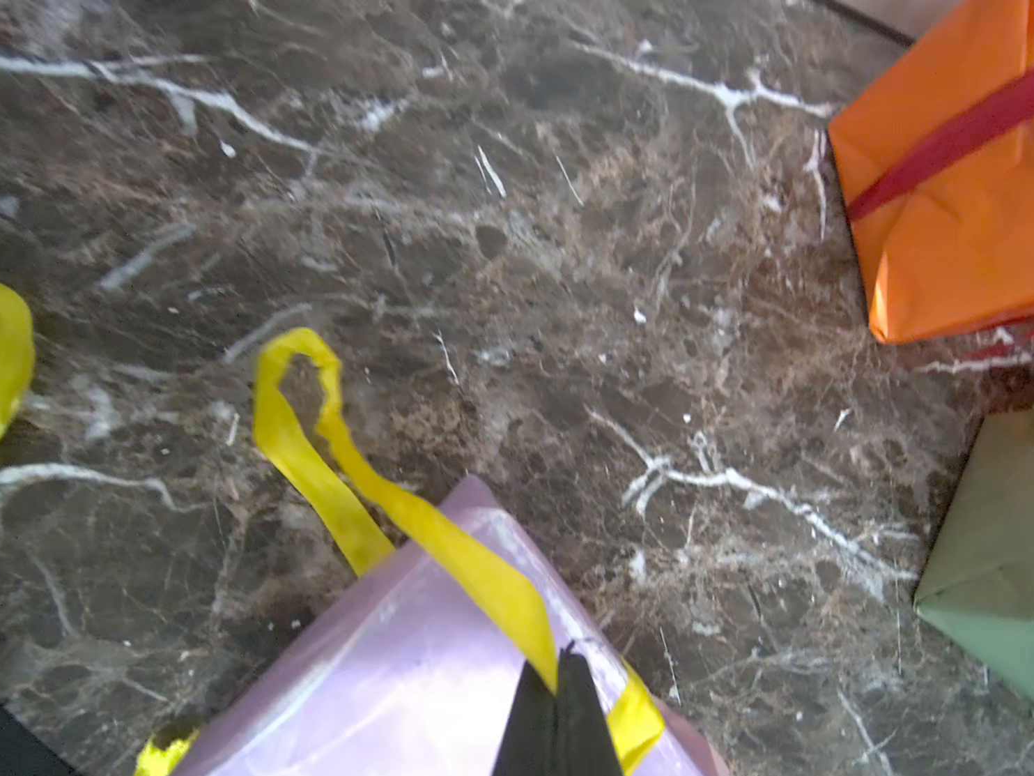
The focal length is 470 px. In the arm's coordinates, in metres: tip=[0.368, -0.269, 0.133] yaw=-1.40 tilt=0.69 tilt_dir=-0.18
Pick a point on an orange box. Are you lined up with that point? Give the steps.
Orange box: at (1012, 182)
Going straight down, the gripper lands at: (510, 628)
Gap right in the picture ≈ 0.223 m
Gap up in the picture ≈ 0.167 m
Picture right, in the arm's axes = (cos(yaw), sin(yaw)) = (cos(-1.40), sin(-1.40)) = (0.170, -0.985)
Picture up, in the arm's axes = (-sin(yaw), cos(yaw)) = (0.985, 0.170)
Move = gap right * picture right + gap up * picture up = 0.223 * (0.170, -0.985) + 0.167 * (0.985, 0.170) = (0.202, -0.191) m
New position = tip + move = (0.368, -0.269) + (0.202, -0.191) = (0.570, -0.460) m
Distance to move = sqrt(0.202^2 + (-0.191)^2) = 0.278 m
Lined up (within 0.02 m)? 0.278 >= 0.02, so no
